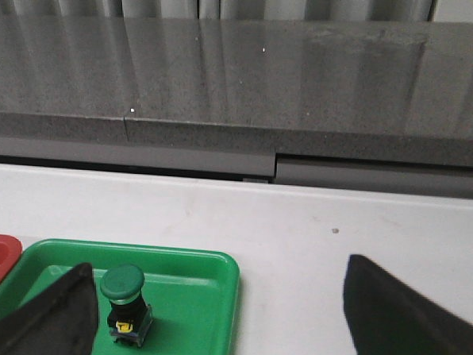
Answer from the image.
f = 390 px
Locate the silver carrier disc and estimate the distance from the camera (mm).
This photo doesn't show any silver carrier disc.
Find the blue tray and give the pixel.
This image doesn't seem to have a blue tray in it.
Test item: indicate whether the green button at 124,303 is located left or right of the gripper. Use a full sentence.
In the photo, the green button at 124,303 is found to the left of the gripper.
